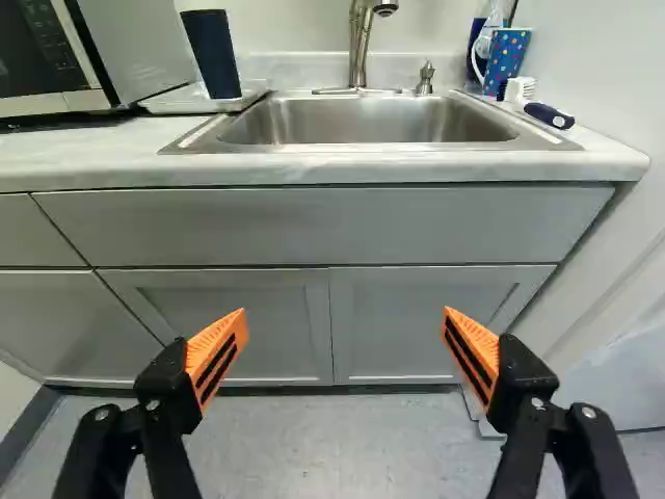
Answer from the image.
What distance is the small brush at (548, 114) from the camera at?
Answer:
Around 17.8 inches
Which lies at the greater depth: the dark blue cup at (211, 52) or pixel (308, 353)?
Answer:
Pixel (308, 353)
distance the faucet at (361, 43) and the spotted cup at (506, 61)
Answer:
Around 14.9 inches
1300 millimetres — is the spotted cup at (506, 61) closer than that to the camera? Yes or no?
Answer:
Yes
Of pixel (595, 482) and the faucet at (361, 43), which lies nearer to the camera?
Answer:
Pixel (595, 482)
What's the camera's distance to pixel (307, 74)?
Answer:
Around 29.2 inches
